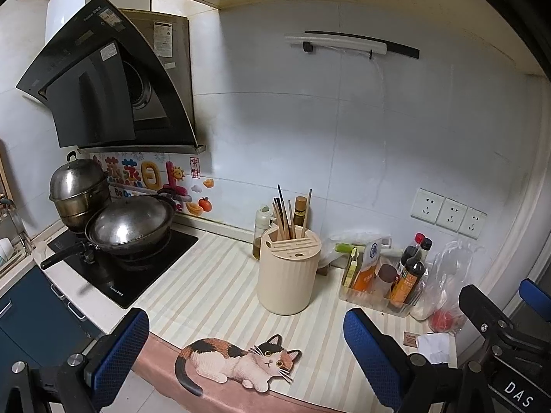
### Tell me which of the cream ribbed utensil holder at x=287, y=273 and the steel pot at x=79, y=196 is more distant from the lens.
The steel pot is more distant.

### Does the cream ribbed utensil holder at x=287, y=273 measure less than 30 cm from side to side? (Y/N)
Y

### I'd like the distance from the camera to the wok at x=131, y=227. [centimeters]
Close to 71.1 cm.

